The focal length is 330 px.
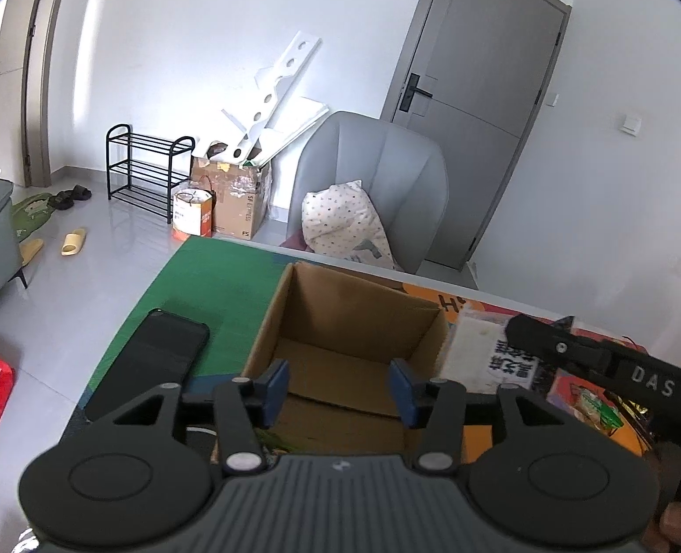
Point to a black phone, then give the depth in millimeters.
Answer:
[155,358], 275 millimeters

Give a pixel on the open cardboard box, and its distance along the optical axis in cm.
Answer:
(356, 340), 33.5 cm

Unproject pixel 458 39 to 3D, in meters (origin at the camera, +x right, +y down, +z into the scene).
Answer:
(0.649, -1.316, 1.367)

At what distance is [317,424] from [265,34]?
1904 millimetres

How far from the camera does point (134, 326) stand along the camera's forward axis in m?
0.30

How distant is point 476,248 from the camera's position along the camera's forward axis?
205.3 centimetres

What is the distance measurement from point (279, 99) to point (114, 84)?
1230 mm

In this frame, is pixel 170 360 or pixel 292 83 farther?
pixel 292 83

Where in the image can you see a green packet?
[275,439]

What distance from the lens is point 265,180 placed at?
172.4 centimetres

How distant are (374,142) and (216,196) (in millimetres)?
1020

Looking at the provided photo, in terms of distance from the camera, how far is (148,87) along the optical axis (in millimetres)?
1554

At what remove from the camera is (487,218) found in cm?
195.6

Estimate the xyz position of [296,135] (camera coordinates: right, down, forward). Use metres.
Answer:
(-0.233, -0.761, 1.635)

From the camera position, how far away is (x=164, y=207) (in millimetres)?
1826

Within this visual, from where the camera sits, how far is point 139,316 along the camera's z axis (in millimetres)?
316

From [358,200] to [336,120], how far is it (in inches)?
10.49

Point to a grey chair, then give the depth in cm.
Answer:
(374,178), 101.4 cm

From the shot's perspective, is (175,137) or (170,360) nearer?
(170,360)

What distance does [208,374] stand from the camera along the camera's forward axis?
11.48 inches

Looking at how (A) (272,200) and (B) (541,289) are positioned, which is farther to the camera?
(A) (272,200)
